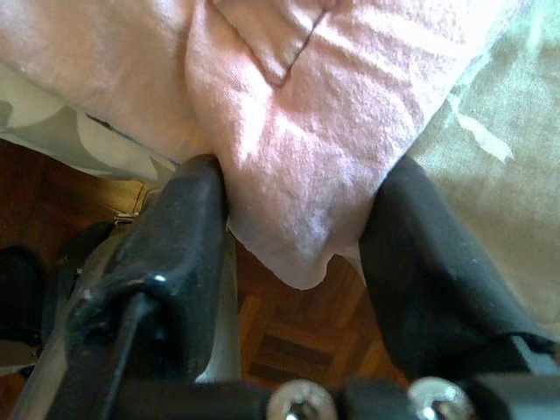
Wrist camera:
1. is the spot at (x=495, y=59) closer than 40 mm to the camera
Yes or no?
no
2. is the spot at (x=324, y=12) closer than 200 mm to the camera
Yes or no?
yes
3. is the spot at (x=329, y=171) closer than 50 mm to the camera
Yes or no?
no
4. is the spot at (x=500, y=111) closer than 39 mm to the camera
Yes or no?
no
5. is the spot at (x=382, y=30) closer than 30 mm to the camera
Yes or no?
no
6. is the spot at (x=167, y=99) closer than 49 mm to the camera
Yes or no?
no
